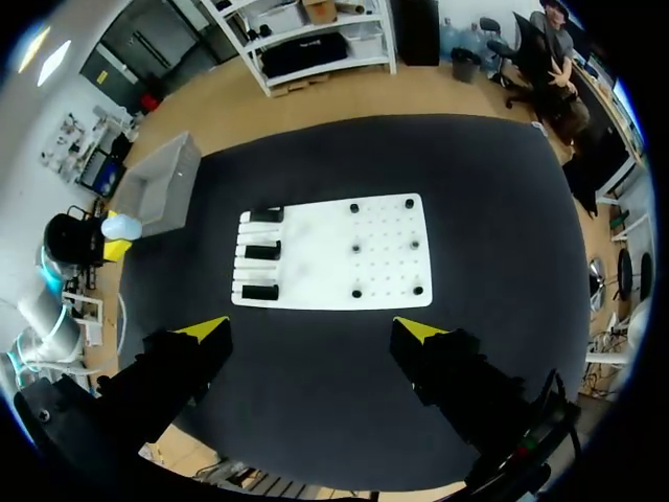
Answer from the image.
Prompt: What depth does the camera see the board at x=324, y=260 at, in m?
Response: That's 0.31 m.

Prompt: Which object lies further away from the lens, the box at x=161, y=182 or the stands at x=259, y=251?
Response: The farther one is the box.

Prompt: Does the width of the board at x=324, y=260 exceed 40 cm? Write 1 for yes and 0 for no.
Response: 0

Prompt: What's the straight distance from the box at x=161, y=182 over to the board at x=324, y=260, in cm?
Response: About 57 cm apart.

